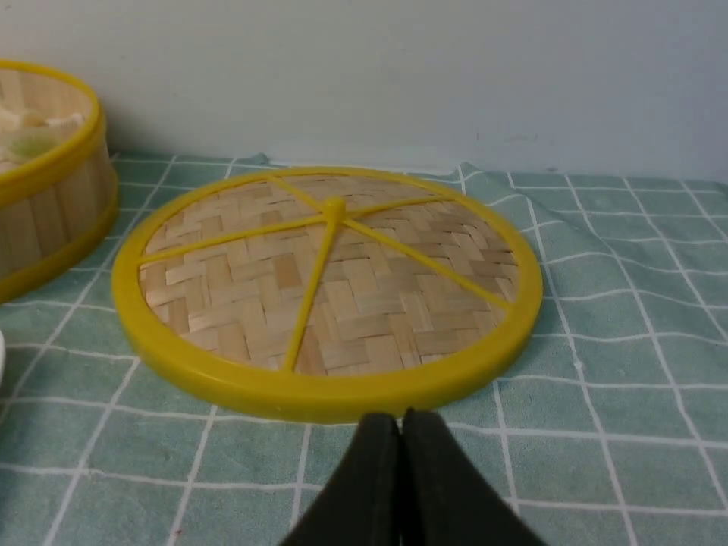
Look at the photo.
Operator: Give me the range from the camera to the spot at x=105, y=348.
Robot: 35.5 cm
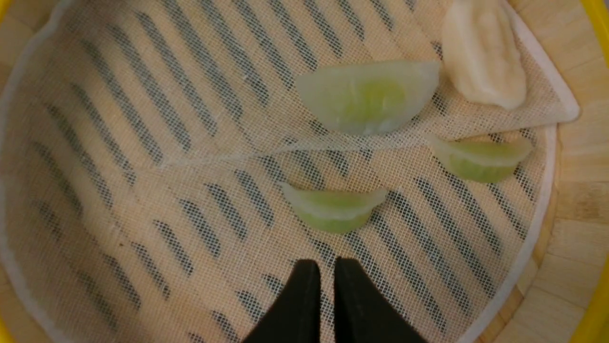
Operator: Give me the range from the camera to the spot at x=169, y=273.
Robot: 19.9 cm
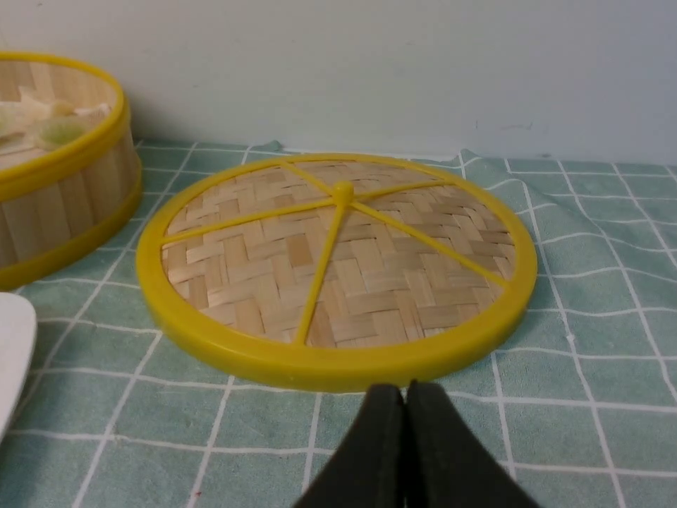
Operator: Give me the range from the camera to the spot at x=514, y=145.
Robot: 56.3 cm
